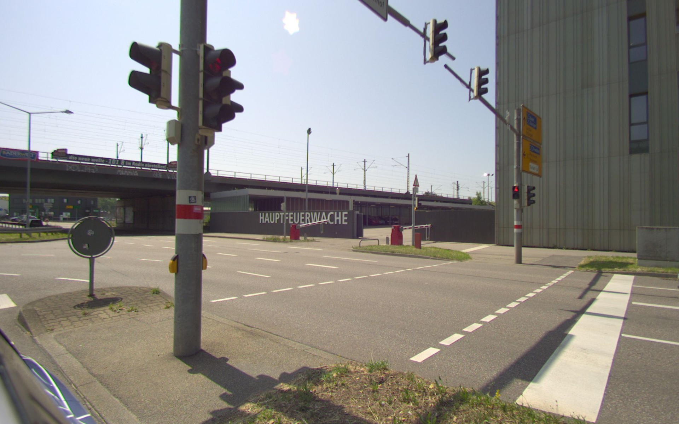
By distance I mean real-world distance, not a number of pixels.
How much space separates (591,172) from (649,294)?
1348 centimetres

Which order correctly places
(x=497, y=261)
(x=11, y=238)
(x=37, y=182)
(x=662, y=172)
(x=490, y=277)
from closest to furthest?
(x=490, y=277)
(x=497, y=261)
(x=662, y=172)
(x=11, y=238)
(x=37, y=182)

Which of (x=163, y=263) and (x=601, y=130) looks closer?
(x=163, y=263)

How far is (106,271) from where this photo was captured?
396 inches

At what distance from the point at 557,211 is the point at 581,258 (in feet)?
16.5

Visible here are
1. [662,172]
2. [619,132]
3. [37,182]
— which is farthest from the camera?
[37,182]

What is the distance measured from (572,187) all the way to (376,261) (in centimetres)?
1252

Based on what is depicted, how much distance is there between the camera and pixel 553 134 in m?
20.0

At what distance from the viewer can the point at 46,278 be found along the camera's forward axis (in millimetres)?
8823

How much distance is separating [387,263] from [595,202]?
1274 cm

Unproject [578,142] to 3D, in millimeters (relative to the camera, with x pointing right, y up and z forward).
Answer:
(13241, 3603, 19172)

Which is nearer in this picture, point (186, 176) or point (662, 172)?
point (662, 172)

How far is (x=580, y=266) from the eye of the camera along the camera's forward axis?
1337cm

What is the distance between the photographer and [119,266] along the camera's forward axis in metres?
11.4

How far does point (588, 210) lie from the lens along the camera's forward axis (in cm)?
1879

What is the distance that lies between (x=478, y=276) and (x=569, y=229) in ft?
41.0

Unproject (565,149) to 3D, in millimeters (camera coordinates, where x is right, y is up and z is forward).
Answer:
(12812, 3324, 19561)

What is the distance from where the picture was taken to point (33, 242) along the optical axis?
75.0 feet

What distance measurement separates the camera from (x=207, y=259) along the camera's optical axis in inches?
561

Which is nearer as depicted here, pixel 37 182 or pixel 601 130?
pixel 601 130

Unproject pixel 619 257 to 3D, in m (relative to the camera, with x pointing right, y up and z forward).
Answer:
(12.20, -1.94, 15.07)

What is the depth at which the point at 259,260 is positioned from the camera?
47.1 ft

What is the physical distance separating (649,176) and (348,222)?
62.3 feet
